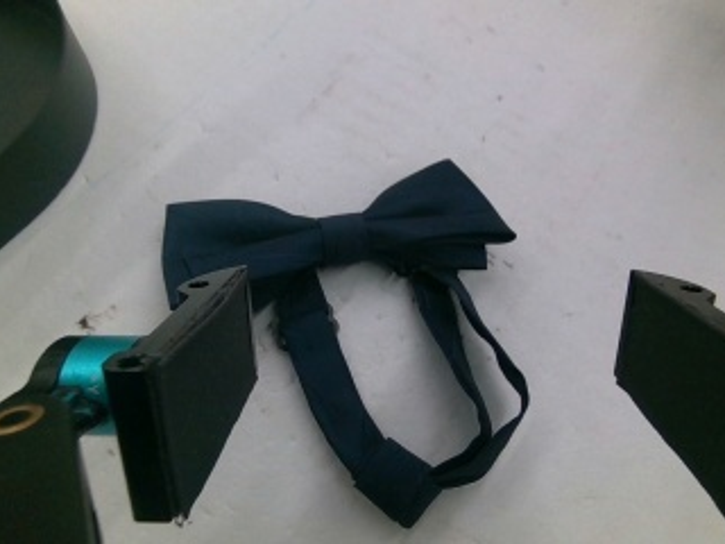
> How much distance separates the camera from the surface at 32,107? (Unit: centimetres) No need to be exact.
Maybe 20 cm.
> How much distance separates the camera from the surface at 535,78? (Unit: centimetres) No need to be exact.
Maybe 24 cm.
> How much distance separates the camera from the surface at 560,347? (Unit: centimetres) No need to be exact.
Maybe 18 cm.
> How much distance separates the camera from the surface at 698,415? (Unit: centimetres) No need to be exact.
Maybe 8 cm.
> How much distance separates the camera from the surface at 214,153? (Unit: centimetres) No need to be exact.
Maybe 20 cm.
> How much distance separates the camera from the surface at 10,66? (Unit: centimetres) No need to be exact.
Maybe 21 cm.
